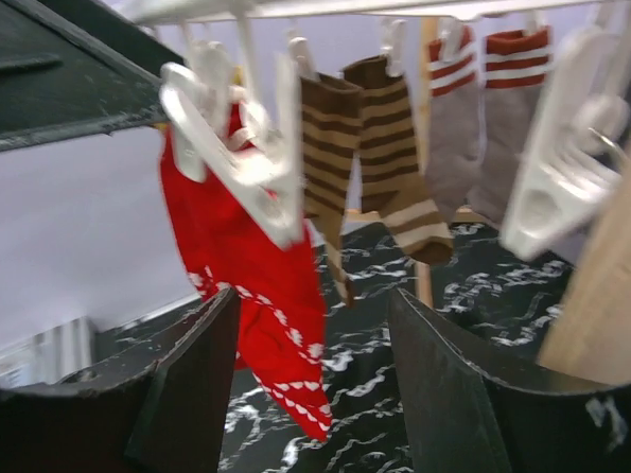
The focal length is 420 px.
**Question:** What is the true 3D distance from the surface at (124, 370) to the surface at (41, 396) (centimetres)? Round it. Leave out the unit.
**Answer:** 4

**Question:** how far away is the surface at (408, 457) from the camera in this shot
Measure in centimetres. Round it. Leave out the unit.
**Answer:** 47

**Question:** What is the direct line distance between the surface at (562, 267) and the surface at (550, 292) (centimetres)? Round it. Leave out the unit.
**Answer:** 6

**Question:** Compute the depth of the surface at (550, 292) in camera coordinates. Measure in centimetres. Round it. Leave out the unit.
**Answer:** 63

